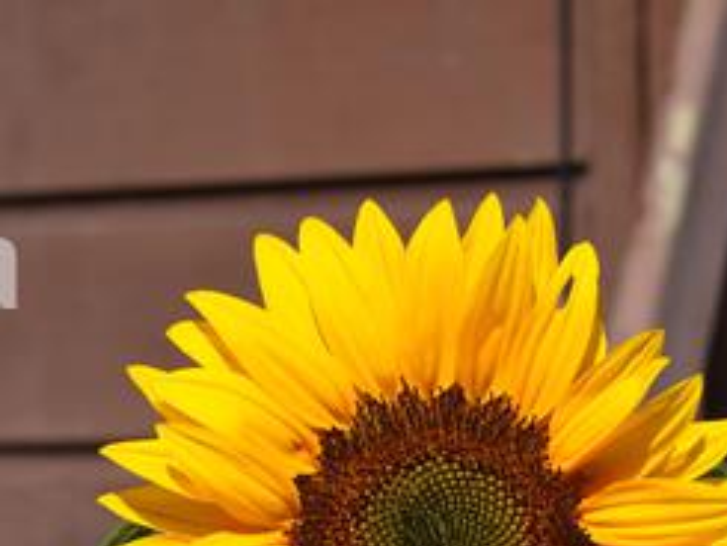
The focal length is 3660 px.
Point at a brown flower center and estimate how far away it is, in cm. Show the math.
Location: (440, 514)
Edge pixels: (301, 502), (589, 538)
Apparent span = √((589 − 301)² + (538 − 502)²) = 290 px
Physical span ≈ 8.7 cm
Depth = focal length × physical span ÷ apparent span = 3660 × 8.7 ÷ 290 = 109.8 cm
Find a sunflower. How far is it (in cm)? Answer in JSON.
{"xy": [434, 523], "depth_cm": 110.9}
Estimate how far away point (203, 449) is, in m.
1.065
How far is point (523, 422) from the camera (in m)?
1.087
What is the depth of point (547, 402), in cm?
107.5
